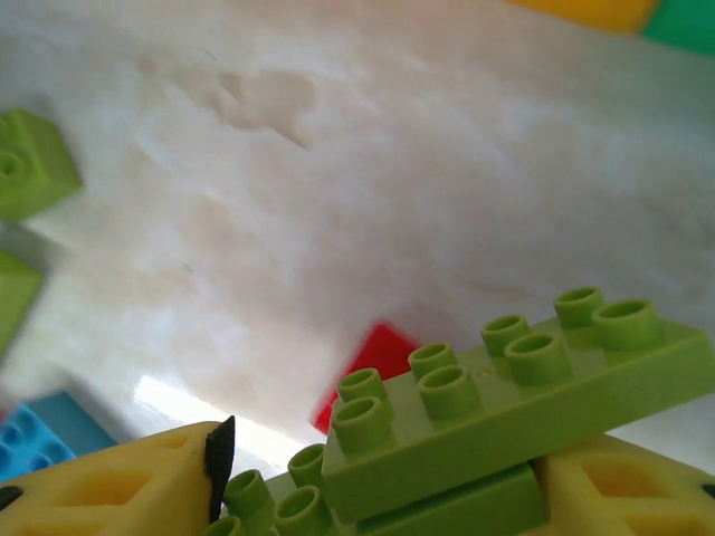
For the red brick at (375, 357) and point (183, 140), which is farther from the camera?
Answer: Point (183, 140).
Judging by depth only, is point (515, 448) nearer to the viewer than the blue brick at (34, 436)? Yes or no?
Answer: Yes.
I'm wondering how far point (425, 104) is from the red brick at (375, 357). Answer in inches.
Answer: 3.7 inches.
What's the depth to point (469, 47)? Answer in inches.
Answer: 6.3 inches.
Point (190, 485) closer than 1.2 inches to the lens? Yes or no?
Answer: No.
the depth at point (425, 104)? Answer in inches.
Answer: 6.4 inches.
